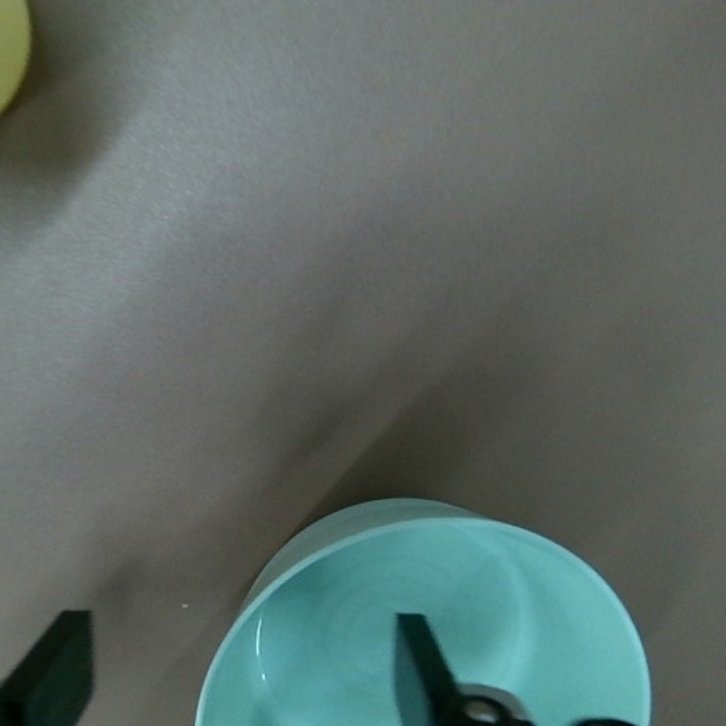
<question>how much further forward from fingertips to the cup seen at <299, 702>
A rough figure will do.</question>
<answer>Approx. 0.03 meters</answer>
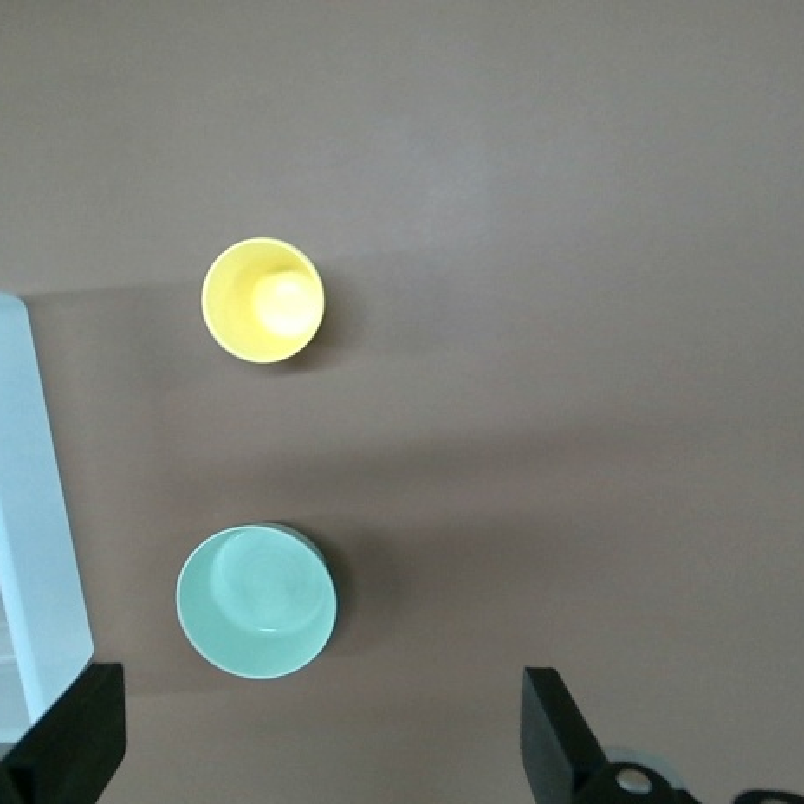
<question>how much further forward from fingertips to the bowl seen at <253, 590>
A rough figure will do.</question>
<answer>Approx. 0.36 meters</answer>
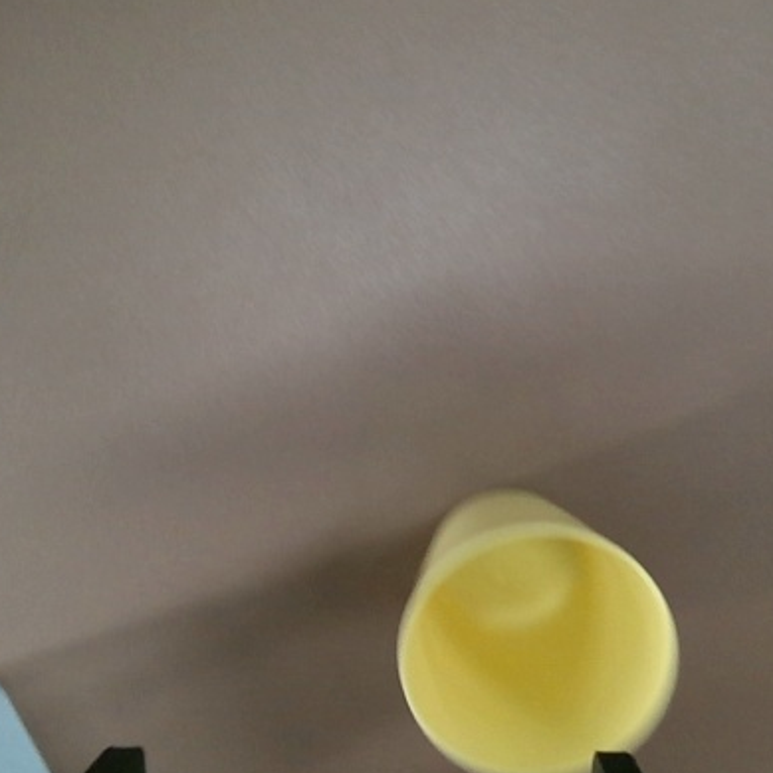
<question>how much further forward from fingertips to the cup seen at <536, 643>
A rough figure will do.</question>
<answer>Approx. 0.12 meters</answer>
